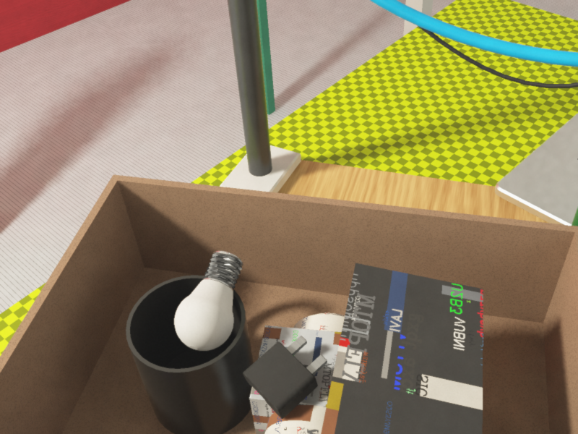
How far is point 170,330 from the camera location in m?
0.56

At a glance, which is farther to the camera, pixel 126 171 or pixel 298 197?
pixel 126 171

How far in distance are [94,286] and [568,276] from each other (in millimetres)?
391

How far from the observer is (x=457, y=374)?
0.44 m

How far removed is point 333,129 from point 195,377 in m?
0.44

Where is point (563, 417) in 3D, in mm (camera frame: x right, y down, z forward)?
(200, 146, 484)

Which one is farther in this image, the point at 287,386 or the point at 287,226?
the point at 287,226

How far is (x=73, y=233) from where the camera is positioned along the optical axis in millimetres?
1930

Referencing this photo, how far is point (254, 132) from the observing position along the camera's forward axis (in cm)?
70.3

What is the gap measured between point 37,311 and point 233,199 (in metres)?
0.18

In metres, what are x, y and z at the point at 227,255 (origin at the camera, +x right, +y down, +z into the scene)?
(-0.047, 0.030, 0.511)

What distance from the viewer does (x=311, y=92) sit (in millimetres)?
2382

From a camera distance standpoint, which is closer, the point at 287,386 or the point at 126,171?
the point at 287,386

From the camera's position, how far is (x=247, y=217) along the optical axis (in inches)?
23.15

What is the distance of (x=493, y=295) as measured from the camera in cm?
58.8

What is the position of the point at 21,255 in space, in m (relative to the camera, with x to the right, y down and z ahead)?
(-0.757, 0.109, 1.878)

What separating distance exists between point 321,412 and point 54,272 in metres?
0.23

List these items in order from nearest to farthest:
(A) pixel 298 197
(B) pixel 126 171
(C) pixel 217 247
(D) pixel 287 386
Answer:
(D) pixel 287 386, (A) pixel 298 197, (C) pixel 217 247, (B) pixel 126 171

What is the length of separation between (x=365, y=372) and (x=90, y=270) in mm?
260

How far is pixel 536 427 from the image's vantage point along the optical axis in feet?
1.73

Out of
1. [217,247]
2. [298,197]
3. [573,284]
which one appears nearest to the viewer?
[573,284]

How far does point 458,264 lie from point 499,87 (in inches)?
15.49

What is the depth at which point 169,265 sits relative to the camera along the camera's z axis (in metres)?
0.66
